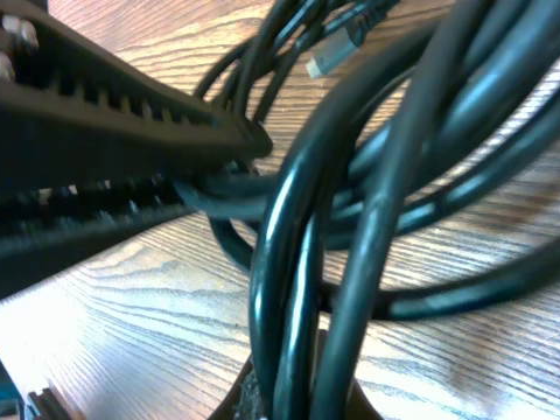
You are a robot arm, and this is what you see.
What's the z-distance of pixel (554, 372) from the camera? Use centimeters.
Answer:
11cm.
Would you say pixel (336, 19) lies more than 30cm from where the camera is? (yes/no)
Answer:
No.
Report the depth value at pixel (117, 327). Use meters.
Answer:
0.34m.
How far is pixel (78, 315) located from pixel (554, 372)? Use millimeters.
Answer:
411mm.
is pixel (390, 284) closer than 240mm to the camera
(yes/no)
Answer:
Yes.
